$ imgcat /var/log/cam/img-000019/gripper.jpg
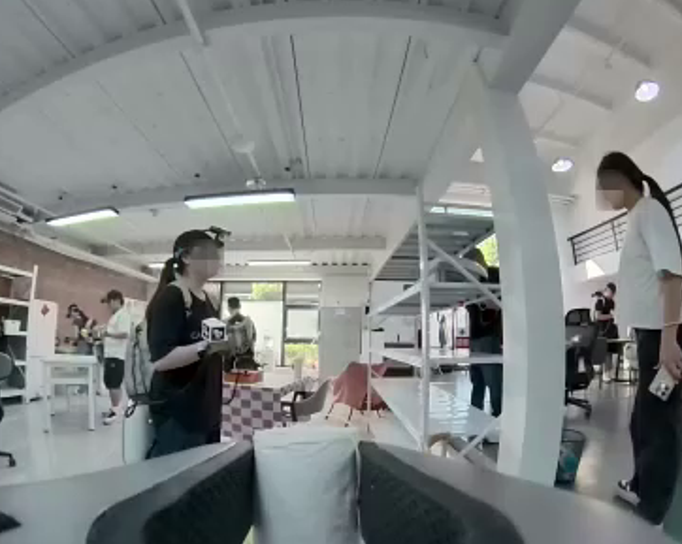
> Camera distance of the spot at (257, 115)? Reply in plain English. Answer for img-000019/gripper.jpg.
The depth of the spot at (257, 115) is 2.25 m.
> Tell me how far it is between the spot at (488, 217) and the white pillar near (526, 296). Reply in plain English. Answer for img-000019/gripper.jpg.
The estimated distance from the white pillar near (526, 296) to the spot at (488, 217) is 0.60 m.
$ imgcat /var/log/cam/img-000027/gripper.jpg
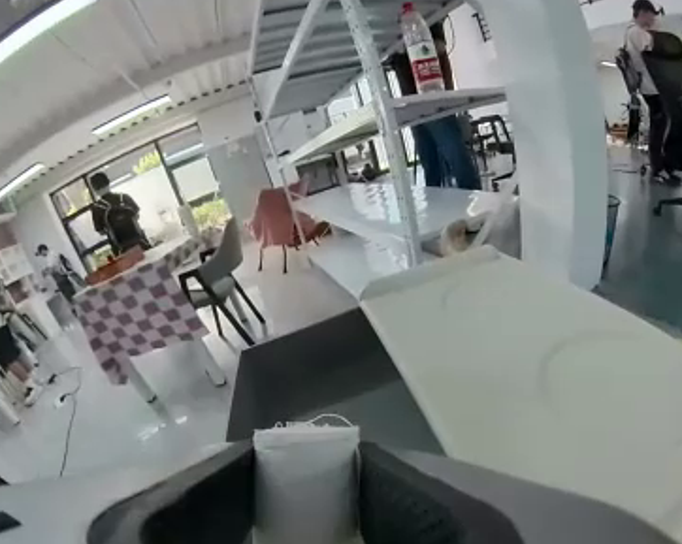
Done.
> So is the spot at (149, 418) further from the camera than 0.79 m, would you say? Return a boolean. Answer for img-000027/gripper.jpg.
true
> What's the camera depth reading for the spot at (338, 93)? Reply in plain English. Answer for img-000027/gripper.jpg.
Seen from the camera, the spot at (338, 93) lies at a depth of 2.17 m.
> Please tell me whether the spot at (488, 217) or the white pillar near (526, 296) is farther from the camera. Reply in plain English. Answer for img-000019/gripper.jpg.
Out of the spot at (488, 217) and the white pillar near (526, 296), the one further from the camera is the spot at (488, 217).
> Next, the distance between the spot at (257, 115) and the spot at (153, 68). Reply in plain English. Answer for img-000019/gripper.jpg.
A string stretched from the spot at (257, 115) to the spot at (153, 68) would measure 0.90 m.
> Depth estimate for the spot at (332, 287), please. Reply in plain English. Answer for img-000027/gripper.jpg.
The z-distance from the camera to the spot at (332, 287) is 2.34 m.
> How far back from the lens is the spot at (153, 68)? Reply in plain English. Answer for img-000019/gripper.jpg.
The distance from the camera to the spot at (153, 68) comes out to 1.59 m.
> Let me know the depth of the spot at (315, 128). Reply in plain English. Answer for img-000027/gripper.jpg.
The spot at (315, 128) is at a depth of 5.70 m.
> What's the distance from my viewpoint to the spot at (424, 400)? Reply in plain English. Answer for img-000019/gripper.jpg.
Measured from the camera, the spot at (424, 400) is 1.42 m away.
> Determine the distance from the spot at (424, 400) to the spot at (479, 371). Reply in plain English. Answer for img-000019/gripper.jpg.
distance from the spot at (424, 400) to the spot at (479, 371) is roughly 1.34 m
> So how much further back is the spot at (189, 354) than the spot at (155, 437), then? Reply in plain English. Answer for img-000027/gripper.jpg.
The spot at (189, 354) sits deeper in the scene than the spot at (155, 437), by 0.71 m.
